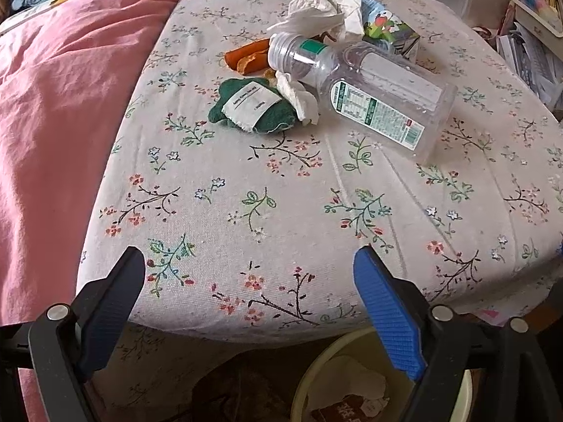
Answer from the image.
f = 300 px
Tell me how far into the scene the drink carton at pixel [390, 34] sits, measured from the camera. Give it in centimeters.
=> Approximately 25.2 cm.
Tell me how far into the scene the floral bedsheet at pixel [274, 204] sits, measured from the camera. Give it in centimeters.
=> Approximately 19.7 cm.
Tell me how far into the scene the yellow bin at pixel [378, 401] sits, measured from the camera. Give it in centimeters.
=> Approximately 36.7 cm.
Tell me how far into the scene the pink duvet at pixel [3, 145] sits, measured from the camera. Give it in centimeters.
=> Approximately 20.8 cm.
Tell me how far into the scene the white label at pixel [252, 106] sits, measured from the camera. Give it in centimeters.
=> Approximately 22.7 cm.
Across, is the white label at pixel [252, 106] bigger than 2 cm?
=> Yes.
